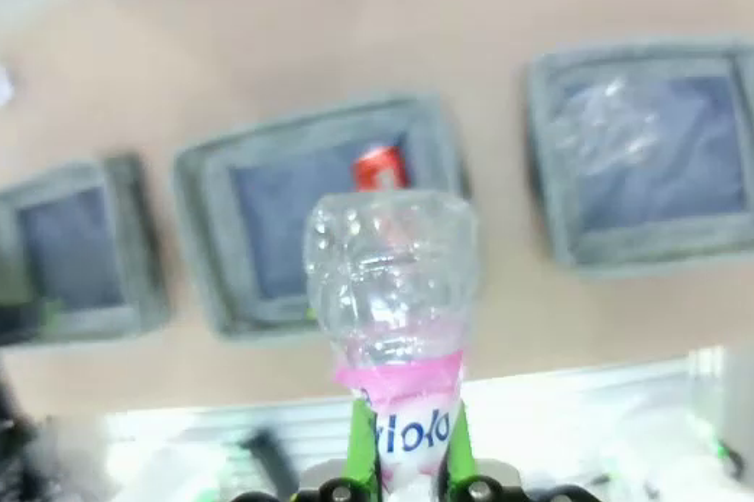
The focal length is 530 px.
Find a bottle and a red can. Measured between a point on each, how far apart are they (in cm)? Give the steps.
Bottle: pixel (391, 255), depth ≈ 12.1 cm
Red can: pixel (378, 168), depth ≈ 51.3 cm
Difference in the image plane ≈ 12.0 cm
Depth difference = 51.3 − 12.1 = 39.2 cm
Total distance = √(difference in the image plane² + depth difference²) = √(12.0² + 39.2²) = 41.0 cm
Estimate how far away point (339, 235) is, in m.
0.12
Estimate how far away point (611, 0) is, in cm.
47.0
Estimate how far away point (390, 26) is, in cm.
51.9
